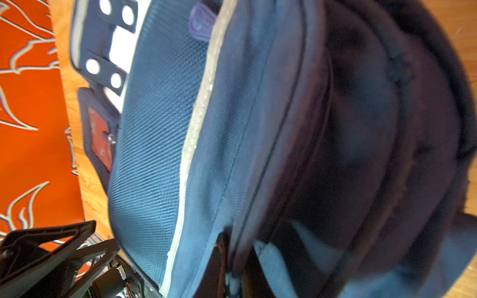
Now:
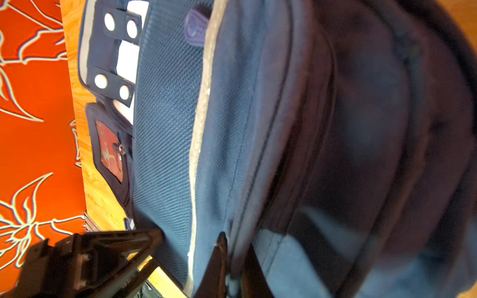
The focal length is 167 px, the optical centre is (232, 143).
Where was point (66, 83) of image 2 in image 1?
[59, 91]
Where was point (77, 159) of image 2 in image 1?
[74, 166]
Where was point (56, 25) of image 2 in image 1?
[47, 35]
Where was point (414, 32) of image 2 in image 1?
moved
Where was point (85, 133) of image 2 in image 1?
[80, 138]
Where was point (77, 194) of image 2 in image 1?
[75, 203]
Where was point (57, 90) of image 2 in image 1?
[51, 98]
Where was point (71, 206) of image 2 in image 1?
[68, 215]
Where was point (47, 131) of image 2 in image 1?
[42, 140]
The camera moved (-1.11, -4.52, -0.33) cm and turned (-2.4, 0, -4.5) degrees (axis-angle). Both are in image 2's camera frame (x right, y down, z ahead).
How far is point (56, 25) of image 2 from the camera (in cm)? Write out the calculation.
Match in image 1: (47, 35)
Lens distortion: small, but non-square pixels can throw off triangulation
Estimated depth ~ 52.0 cm
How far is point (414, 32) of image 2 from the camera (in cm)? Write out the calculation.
Match in image 1: it moved, so can't triangulate
Estimated depth ~ 6.2 cm
